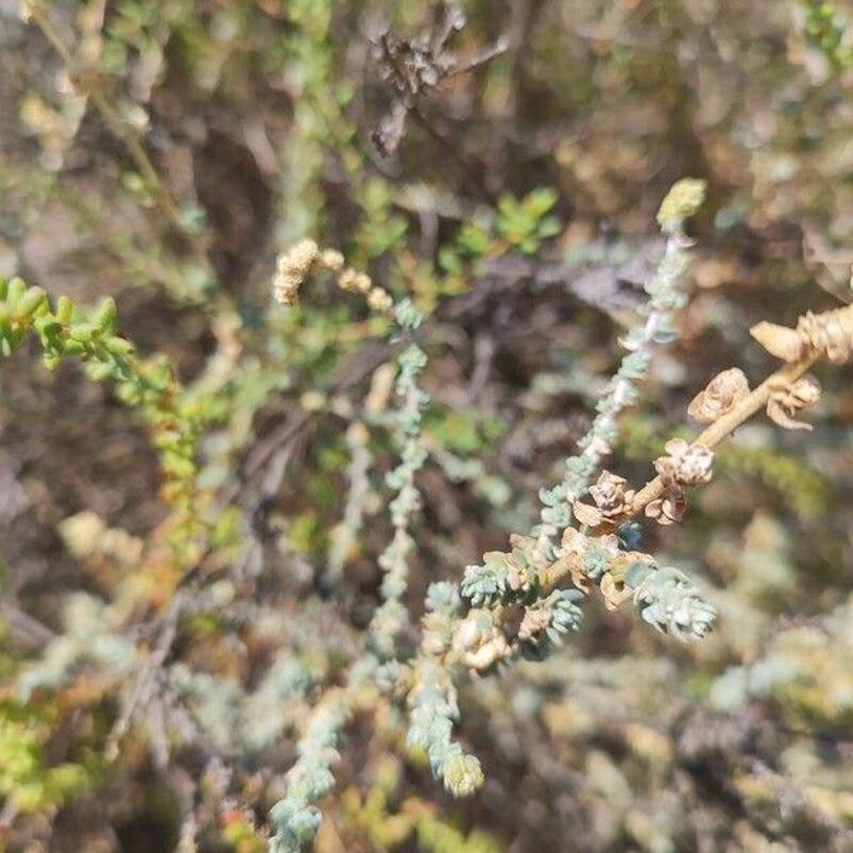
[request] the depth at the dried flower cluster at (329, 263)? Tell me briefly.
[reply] The depth is 15.4 cm.
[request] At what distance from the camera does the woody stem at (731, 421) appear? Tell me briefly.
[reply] It's roughly 13.3 cm from the lens.
